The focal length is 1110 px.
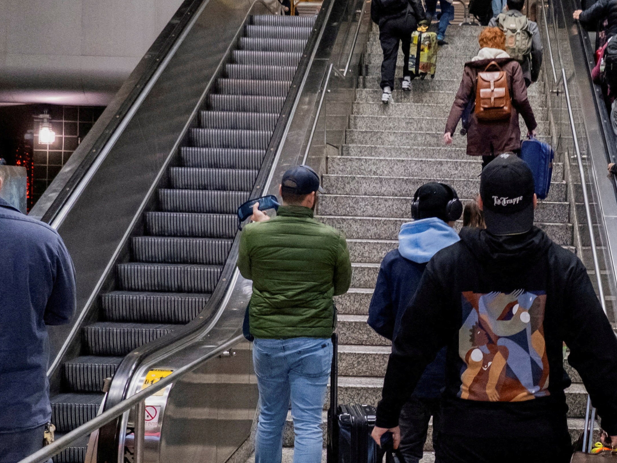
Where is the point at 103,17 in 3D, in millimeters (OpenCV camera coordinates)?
(-2954, -3133, 16906)

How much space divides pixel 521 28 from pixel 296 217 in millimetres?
5030

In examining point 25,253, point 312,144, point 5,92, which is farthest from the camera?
point 5,92

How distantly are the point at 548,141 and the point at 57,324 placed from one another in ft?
24.1

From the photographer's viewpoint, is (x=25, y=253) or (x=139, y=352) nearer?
(x=25, y=253)

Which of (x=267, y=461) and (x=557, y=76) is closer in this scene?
(x=267, y=461)

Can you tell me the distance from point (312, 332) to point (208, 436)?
3.15ft

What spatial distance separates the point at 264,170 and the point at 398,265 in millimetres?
4070

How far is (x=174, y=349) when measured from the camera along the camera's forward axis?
5.79 meters

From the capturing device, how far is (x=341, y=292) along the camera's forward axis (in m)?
5.72

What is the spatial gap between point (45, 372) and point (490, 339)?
1.58 m

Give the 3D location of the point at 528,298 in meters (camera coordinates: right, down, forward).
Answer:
(0.66, 0.20, 3.26)

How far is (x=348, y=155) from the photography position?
10.6m

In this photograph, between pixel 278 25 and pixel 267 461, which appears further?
pixel 278 25

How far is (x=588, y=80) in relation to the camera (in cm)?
968

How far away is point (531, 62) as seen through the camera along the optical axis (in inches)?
398

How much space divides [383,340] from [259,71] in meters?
5.19

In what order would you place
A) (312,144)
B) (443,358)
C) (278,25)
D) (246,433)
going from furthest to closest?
(278,25), (312,144), (246,433), (443,358)

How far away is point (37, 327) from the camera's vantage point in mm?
3963

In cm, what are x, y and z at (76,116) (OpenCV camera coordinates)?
(-426, -214, 2163)

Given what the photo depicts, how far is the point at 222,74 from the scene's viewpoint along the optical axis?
1229 cm

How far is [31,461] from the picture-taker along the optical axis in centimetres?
320

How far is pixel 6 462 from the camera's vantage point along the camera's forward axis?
3877 millimetres
